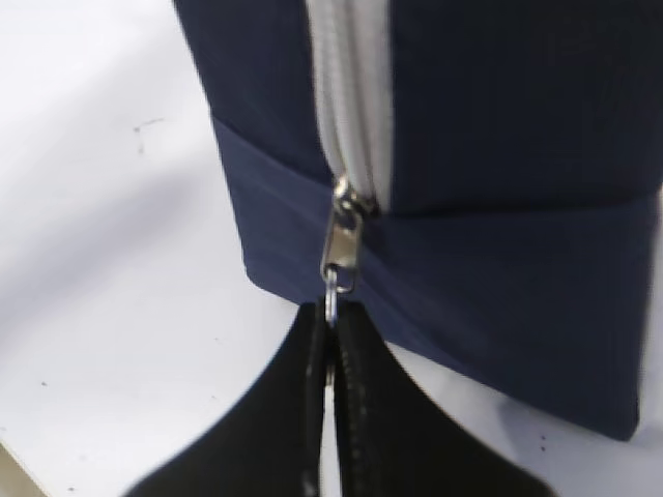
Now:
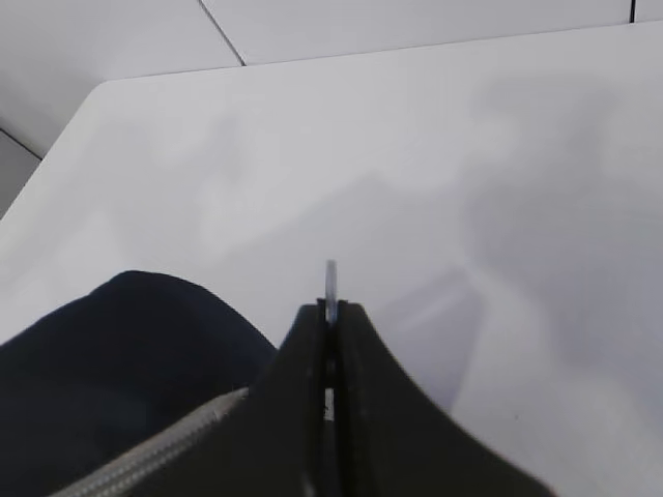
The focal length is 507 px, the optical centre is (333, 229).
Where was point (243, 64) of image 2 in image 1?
out of view
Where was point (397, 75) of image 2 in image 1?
out of view
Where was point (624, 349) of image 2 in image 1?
out of view
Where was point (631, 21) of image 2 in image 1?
out of view
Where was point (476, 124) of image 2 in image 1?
out of view
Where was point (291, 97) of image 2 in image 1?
out of view
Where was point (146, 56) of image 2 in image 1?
out of view
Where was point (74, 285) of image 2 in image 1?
out of view
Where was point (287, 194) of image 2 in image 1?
out of view
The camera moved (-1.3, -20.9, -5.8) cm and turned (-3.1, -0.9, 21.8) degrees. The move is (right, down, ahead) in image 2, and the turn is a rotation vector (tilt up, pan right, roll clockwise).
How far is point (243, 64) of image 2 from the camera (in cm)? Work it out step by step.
Match in image 1: out of view, so can't triangulate
Estimated depth ~ 61.2 cm
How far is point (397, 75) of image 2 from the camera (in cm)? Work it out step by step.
Match in image 1: out of view, so can't triangulate
Estimated depth ~ 48.5 cm
